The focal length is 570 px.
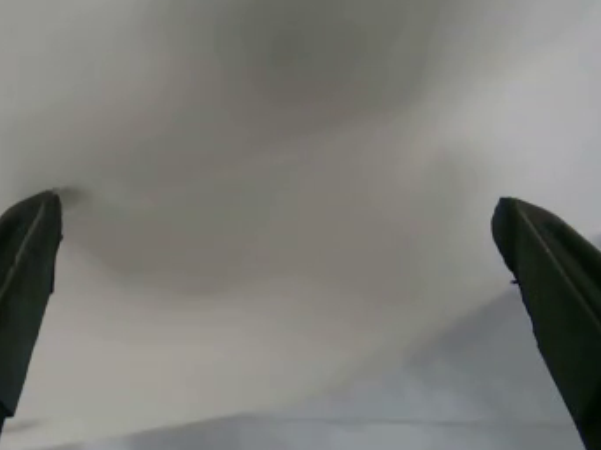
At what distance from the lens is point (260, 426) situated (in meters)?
0.778

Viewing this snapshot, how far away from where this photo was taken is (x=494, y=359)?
669mm

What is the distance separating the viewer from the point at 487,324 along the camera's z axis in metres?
0.680

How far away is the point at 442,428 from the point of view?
678 mm

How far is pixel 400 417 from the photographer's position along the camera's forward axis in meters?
0.700

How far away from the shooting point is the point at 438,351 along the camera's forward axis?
699 millimetres

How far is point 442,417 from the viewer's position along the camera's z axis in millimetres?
680

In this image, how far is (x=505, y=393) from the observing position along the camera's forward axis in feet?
2.158
